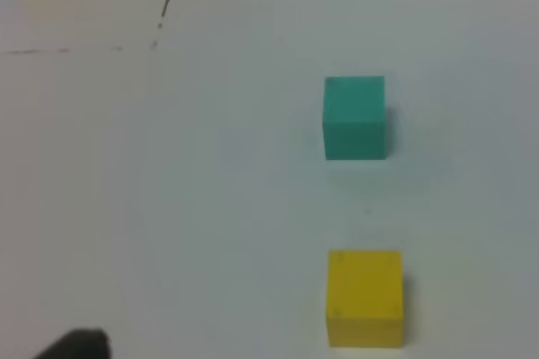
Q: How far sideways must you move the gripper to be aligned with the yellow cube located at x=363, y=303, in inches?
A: Something like 0.7 inches right.
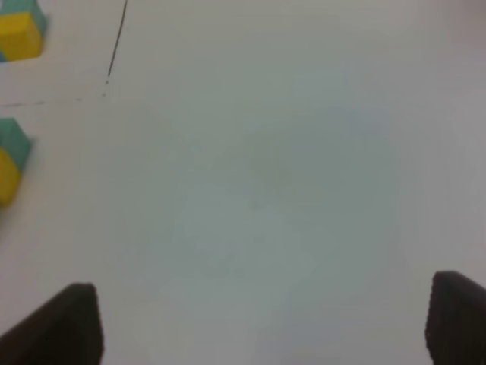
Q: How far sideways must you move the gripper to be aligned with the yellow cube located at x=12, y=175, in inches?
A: Something like 8.9 inches left.
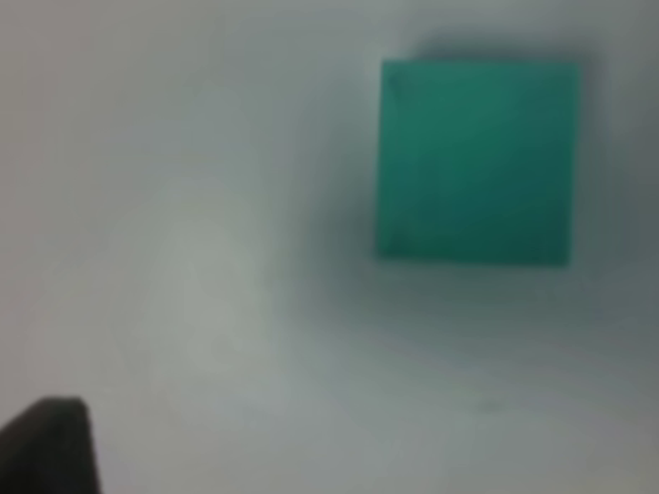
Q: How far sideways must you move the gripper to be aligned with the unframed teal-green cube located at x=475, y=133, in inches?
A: Something like 0.8 inches right.
